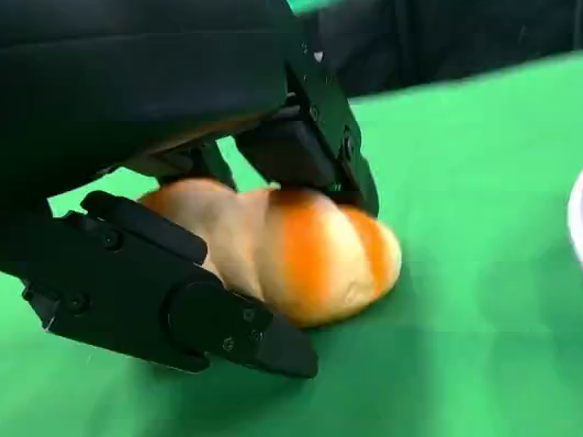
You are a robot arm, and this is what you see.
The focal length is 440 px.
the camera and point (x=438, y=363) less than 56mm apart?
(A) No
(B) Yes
A
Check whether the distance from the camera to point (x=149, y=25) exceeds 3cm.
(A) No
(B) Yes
B
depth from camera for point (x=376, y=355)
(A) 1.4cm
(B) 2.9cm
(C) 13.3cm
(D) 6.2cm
C
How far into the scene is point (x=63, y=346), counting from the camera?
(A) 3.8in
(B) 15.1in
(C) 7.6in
C
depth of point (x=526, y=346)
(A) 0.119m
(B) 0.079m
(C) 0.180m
A
